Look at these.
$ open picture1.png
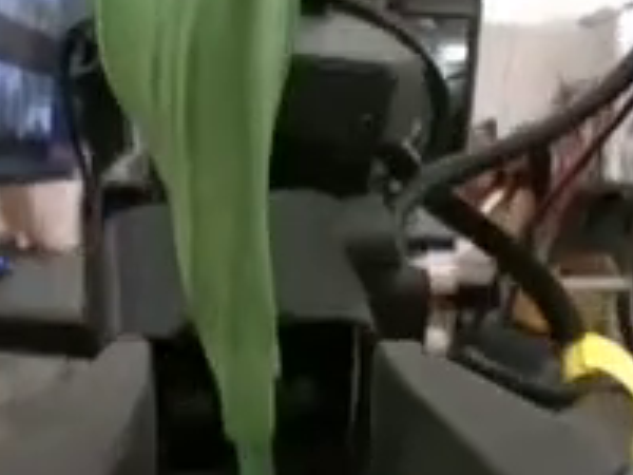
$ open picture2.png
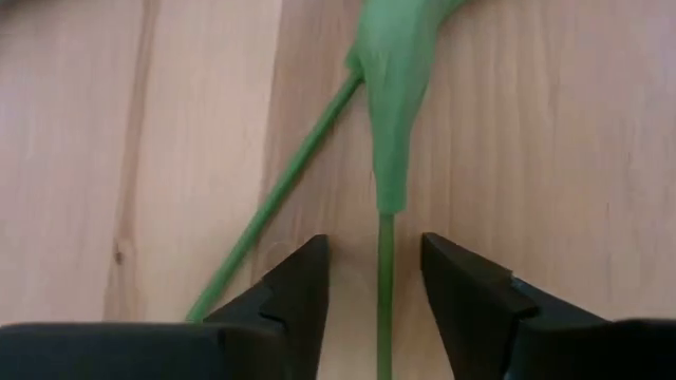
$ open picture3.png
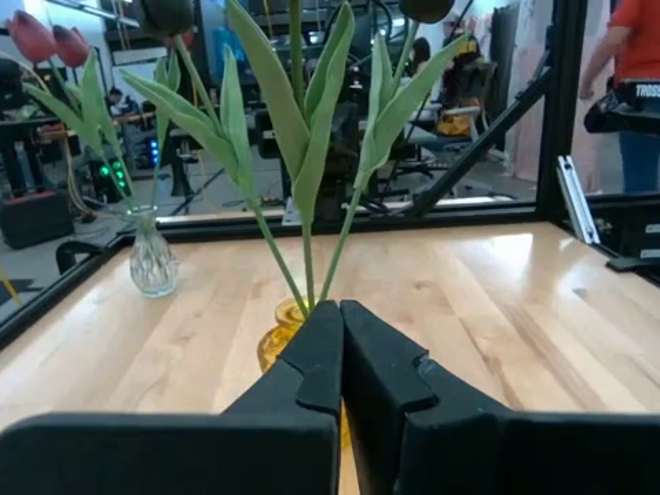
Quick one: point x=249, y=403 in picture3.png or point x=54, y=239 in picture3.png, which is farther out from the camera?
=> point x=54, y=239 in picture3.png
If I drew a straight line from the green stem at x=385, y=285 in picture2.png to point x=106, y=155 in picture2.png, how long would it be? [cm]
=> 10.7
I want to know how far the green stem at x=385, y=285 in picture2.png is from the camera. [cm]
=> 11.6
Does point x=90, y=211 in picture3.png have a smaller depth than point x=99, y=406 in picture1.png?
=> No
